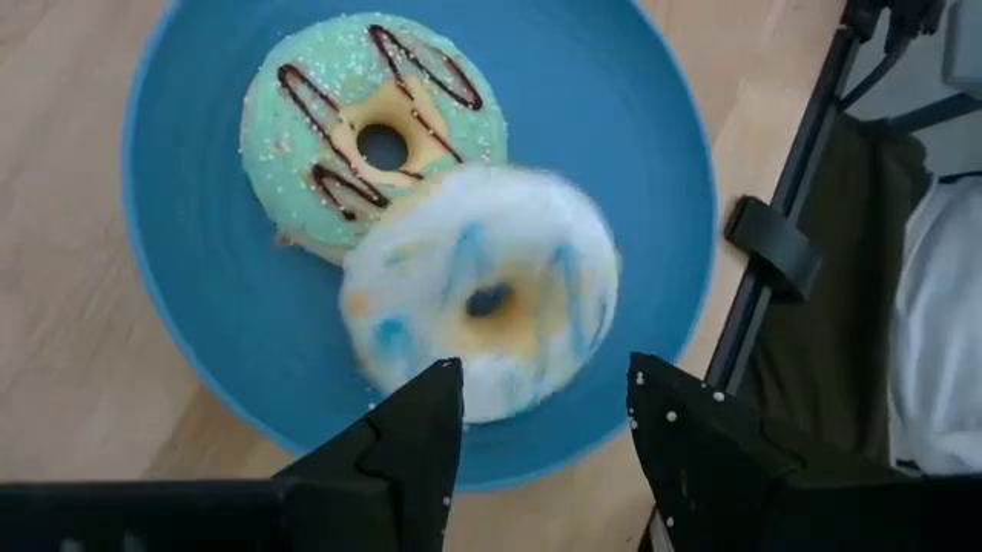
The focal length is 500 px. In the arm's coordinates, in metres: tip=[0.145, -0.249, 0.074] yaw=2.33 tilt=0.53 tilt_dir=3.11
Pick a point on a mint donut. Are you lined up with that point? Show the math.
Mint donut: at (369, 131)
Spot straight below the gripper: (433, 335)
Error right in the picture ≈ -0.026 m
Error up in the picture ≈ 0.073 m
Picture right, in the arm's axes = (cos(yaw), sin(yaw)) = (cos(2.33), sin(2.33)) = (-0.688, 0.725)
Picture up, in the arm's axes = (-sin(yaw), cos(yaw)) = (-0.725, -0.688)
Move = error right * picture right + error up * picture up = -0.026 * (-0.688, 0.725) + 0.073 * (-0.725, -0.688) = (-0.035, -0.069) m
Target = tip + move = (0.145, -0.249) + (-0.035, -0.069) = (0.110, -0.318) m
Distance to move = sqrt((-0.035)^2 + (-0.069)^2) = 0.077 m
Lined up (within 0.02 m)? 0.077 >= 0.02, so no
